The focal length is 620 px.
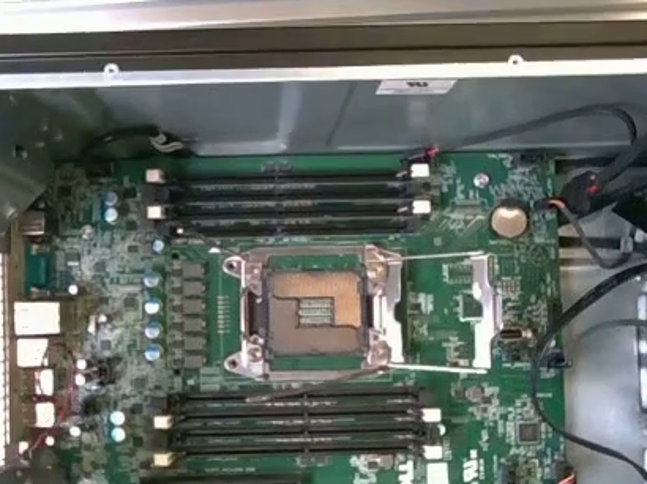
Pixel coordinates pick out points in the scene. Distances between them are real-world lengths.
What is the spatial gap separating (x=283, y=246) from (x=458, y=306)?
0.11 metres

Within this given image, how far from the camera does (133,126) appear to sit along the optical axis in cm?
29.9

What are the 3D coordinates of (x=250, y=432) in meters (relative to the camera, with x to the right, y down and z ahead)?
(-0.042, 0.109, 0.346)

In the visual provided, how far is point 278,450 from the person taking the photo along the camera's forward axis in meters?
0.35

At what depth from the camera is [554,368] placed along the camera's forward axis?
360 millimetres

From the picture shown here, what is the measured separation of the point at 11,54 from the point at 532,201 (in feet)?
0.94

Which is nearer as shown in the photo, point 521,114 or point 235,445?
point 521,114

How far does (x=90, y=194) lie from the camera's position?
0.35 meters

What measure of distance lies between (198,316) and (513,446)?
0.643ft

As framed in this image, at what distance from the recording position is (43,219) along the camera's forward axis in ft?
1.06

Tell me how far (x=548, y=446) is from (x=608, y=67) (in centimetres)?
22.8

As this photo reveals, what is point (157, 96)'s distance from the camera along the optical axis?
0.840ft

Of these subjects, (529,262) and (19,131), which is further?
(529,262)

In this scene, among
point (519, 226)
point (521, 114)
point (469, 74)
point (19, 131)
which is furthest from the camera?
point (519, 226)

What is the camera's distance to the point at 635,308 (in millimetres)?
386

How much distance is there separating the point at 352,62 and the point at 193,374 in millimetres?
207

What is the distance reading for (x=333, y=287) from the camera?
0.36 metres

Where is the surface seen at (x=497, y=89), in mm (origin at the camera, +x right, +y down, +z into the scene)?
(68, -60, 257)

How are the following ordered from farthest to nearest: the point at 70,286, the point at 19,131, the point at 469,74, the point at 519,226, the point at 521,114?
the point at 519,226 → the point at 70,286 → the point at 521,114 → the point at 19,131 → the point at 469,74

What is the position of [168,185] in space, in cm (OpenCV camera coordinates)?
(-8.8, -3.2, 34.7)

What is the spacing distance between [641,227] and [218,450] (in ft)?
0.89

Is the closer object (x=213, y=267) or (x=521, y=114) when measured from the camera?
(x=521, y=114)

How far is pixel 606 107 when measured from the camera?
0.910 feet
